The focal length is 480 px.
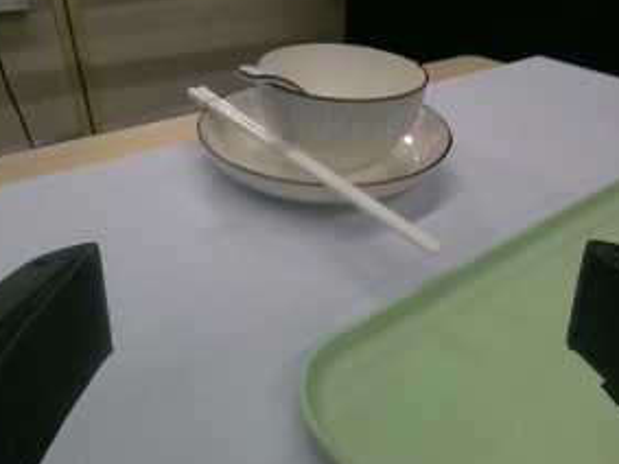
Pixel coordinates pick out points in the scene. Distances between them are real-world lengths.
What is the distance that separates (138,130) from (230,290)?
272 mm

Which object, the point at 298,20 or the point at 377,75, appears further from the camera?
the point at 298,20

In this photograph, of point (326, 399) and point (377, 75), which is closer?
point (326, 399)

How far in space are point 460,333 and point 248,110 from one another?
0.257 m

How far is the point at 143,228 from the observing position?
282 mm

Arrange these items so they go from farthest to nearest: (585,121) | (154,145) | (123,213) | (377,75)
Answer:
(585,121)
(154,145)
(377,75)
(123,213)

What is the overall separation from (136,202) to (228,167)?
0.067 m

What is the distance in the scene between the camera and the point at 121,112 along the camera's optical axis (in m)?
1.480

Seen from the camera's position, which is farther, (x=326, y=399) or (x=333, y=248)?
(x=333, y=248)

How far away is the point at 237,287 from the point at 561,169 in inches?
10.91

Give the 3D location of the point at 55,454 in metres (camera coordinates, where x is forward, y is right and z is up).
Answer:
(0.168, -0.092, -0.080)

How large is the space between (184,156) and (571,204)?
269 mm

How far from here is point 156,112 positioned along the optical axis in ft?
5.105

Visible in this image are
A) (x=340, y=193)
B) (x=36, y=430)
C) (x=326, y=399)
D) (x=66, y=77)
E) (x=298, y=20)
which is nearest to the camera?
(x=36, y=430)

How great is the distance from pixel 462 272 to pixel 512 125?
25.0cm

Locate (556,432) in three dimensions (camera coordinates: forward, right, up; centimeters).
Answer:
(18.5, 9.5, -7.7)

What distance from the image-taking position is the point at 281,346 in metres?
0.215

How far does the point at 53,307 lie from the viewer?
0.068 meters

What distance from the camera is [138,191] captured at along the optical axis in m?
0.315

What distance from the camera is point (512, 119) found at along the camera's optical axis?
453mm

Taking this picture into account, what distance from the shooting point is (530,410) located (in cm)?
19.2

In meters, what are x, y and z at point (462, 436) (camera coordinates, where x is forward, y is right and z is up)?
(0.180, 0.057, -0.077)

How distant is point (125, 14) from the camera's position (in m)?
1.340
